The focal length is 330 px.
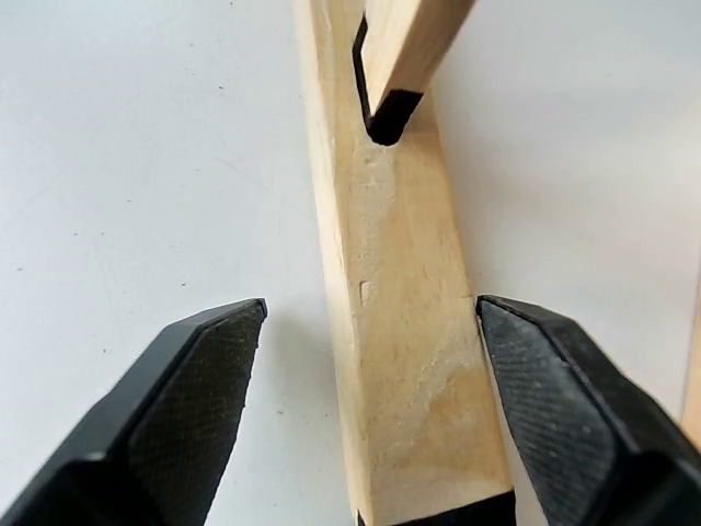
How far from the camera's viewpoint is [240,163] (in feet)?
0.375

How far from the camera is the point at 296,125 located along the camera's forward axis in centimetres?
12.0

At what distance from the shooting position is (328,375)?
0.105 metres

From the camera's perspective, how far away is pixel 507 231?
4.64 inches

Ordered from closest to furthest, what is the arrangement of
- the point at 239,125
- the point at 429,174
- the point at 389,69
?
the point at 389,69 → the point at 429,174 → the point at 239,125

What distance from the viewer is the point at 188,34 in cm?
12.0

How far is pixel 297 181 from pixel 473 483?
0.103 meters

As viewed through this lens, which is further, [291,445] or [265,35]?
[265,35]

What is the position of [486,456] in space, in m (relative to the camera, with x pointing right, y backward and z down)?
(0.030, -0.080, 0.041)

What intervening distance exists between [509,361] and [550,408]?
0.61 inches

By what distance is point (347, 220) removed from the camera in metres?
0.082

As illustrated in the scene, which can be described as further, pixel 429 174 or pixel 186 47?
pixel 186 47

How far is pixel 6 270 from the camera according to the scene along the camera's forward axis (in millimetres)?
99

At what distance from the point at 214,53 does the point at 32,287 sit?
9.8 cm

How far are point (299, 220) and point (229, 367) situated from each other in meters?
0.055

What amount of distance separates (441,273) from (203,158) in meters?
0.089

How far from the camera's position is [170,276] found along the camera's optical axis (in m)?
0.105

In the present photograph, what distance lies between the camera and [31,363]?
3.78 inches

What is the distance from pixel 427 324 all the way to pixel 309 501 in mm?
63

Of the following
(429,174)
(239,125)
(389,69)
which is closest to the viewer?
(389,69)

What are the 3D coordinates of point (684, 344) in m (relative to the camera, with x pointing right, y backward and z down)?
(0.121, -0.125, 0.022)

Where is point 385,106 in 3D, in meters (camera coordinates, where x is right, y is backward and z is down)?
(0.005, -0.077, -0.041)
